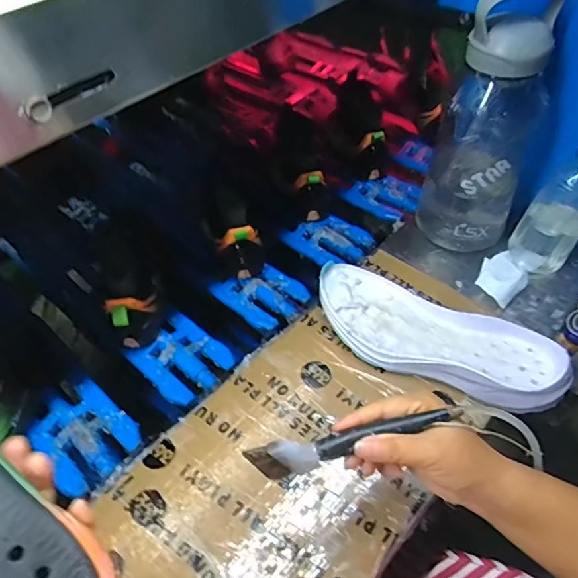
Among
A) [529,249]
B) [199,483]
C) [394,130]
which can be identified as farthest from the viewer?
[394,130]

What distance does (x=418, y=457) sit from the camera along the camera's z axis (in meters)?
0.34

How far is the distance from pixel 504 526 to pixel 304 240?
0.48 m

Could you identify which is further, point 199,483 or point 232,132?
point 232,132

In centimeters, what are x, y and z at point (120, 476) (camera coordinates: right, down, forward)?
(-16.5, 18.4, 48.0)

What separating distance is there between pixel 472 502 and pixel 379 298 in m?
0.27

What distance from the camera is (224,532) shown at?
1.441ft

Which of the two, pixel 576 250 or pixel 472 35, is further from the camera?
pixel 576 250

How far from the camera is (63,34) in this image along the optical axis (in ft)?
2.18

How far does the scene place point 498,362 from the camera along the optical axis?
52.0 cm

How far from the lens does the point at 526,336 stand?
1.717 feet

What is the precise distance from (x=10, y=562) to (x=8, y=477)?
0.132 ft

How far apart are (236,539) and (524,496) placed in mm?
244

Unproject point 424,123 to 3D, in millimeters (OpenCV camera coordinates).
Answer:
(255, -312, 916)

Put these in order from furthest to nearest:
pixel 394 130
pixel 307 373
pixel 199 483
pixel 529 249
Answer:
pixel 394 130 > pixel 529 249 > pixel 307 373 > pixel 199 483

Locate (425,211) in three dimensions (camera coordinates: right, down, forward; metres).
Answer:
(0.193, -0.109, 0.686)

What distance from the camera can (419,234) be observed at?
689 mm

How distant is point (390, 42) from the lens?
75.6 cm

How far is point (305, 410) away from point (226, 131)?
0.71 metres

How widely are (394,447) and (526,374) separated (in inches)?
9.30

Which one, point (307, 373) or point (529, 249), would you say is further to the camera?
point (529, 249)

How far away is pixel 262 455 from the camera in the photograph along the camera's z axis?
354 millimetres

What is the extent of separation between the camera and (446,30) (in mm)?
668
